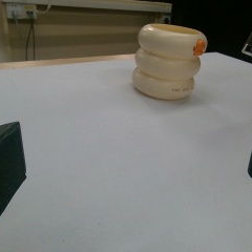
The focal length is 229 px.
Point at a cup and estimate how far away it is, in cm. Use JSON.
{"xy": [168, 63], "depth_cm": 32.5}
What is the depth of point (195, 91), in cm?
40.5
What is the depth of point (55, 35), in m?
1.518
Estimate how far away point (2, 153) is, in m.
0.075
